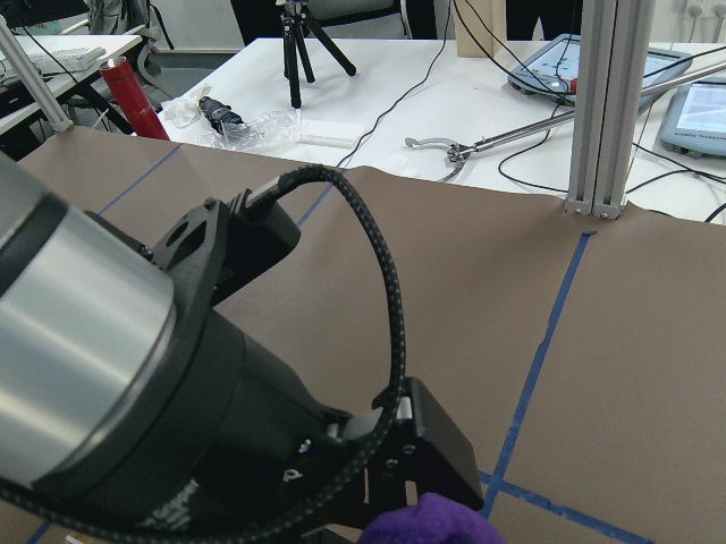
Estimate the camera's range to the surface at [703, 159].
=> 86 centimetres
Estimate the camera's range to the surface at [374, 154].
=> 108 centimetres
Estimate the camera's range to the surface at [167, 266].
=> 21 centimetres
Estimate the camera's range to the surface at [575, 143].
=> 61 centimetres
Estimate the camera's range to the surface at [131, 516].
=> 16 centimetres
